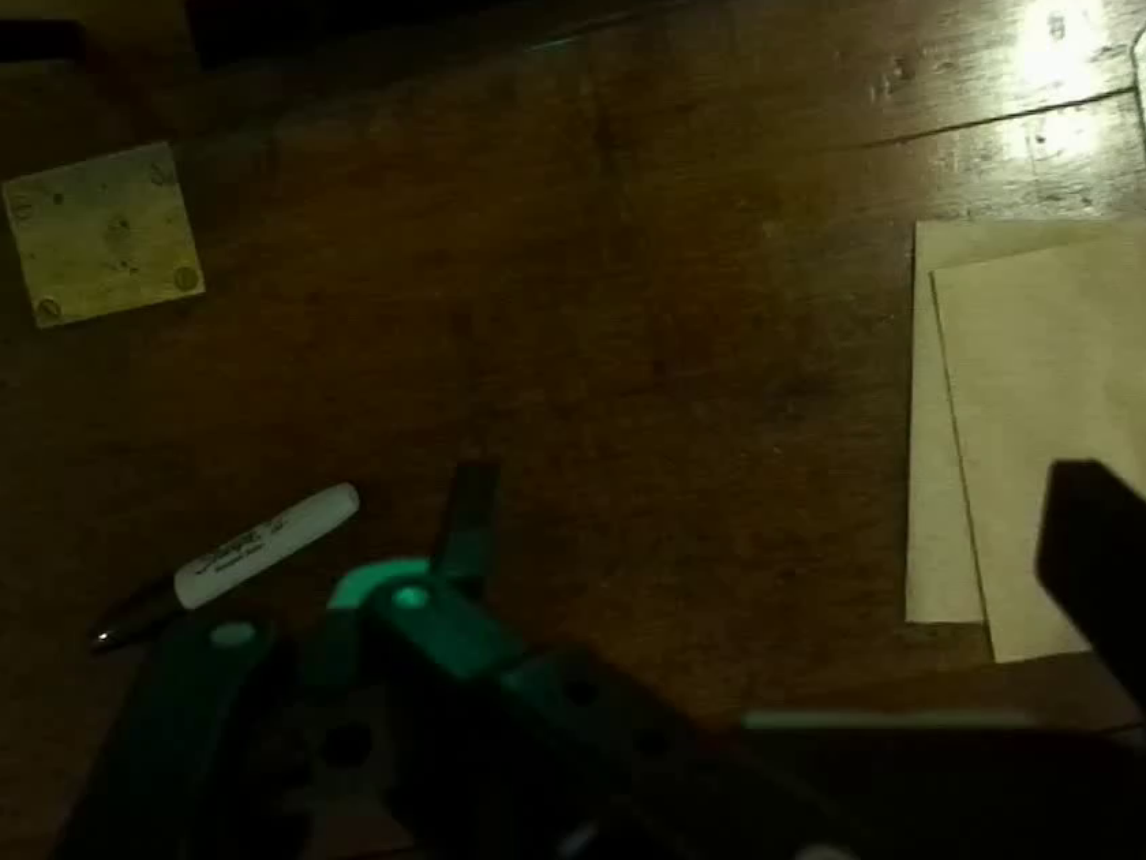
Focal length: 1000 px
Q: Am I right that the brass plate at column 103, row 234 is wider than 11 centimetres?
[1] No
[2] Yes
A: 1
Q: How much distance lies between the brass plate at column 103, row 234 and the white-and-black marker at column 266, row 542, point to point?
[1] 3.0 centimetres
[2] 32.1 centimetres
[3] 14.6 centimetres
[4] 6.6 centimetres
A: 3
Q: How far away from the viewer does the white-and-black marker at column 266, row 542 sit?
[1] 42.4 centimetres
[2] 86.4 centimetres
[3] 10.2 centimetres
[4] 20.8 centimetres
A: 1
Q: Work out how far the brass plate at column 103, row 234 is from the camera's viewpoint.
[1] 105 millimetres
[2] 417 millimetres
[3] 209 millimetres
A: 2
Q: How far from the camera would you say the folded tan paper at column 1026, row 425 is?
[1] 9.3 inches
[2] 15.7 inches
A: 2
